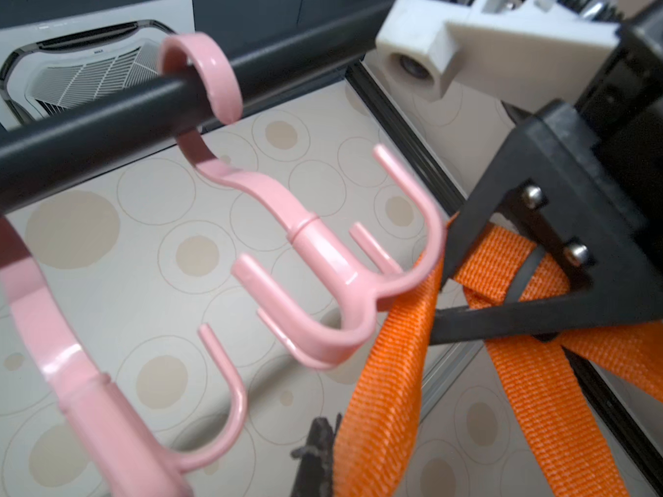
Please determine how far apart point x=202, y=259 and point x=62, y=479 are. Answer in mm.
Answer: 266 mm
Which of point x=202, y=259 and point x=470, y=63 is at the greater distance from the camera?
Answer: Point x=202, y=259
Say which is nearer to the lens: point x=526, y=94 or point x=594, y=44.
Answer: Point x=594, y=44
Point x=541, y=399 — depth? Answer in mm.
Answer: 121 mm
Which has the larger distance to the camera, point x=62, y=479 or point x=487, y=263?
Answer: Point x=62, y=479
